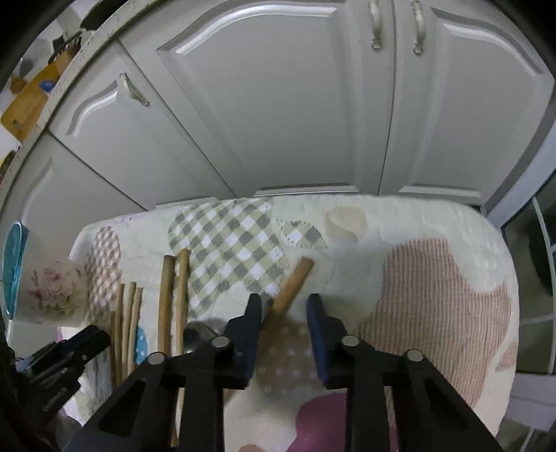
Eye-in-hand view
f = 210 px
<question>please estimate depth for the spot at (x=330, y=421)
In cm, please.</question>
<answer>9.4 cm, roughly.</answer>
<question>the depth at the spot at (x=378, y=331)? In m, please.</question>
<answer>It's about 0.107 m away.</answer>
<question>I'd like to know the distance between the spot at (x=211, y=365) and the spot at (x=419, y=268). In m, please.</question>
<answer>About 0.124 m, straight-line.</answer>
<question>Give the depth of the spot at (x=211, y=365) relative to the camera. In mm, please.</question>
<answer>Around 65 mm.</answer>
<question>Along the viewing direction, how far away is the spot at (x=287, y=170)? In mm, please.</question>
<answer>Maybe 538 mm.</answer>
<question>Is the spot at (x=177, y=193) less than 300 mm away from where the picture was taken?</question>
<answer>nope</answer>
